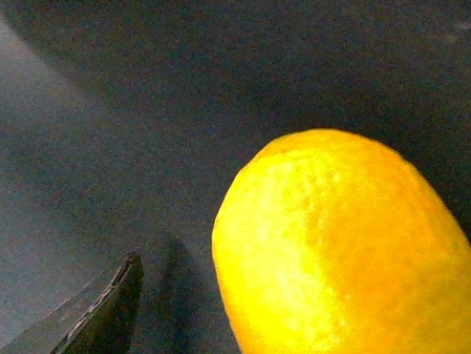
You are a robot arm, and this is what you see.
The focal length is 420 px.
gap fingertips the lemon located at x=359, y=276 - 0.03 meters.
